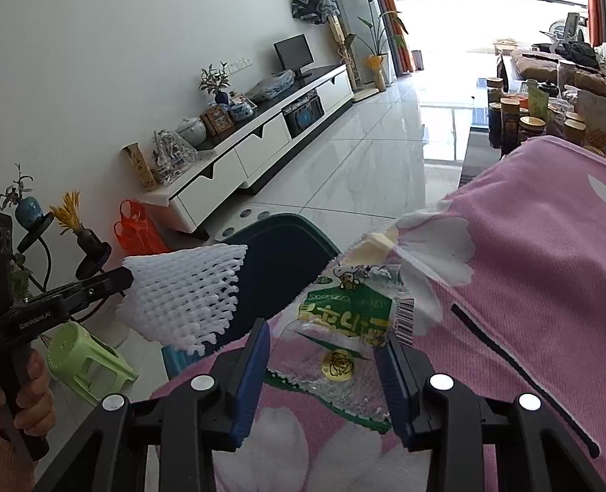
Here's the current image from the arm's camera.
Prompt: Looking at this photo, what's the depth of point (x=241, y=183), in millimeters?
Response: 1759

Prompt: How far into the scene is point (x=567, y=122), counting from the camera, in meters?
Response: 0.547

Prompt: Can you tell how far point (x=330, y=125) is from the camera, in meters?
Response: 2.357

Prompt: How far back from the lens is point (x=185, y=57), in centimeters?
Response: 157.6

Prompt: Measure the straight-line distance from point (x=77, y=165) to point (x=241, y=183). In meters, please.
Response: 0.968

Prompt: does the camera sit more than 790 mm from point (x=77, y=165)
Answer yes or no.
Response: yes

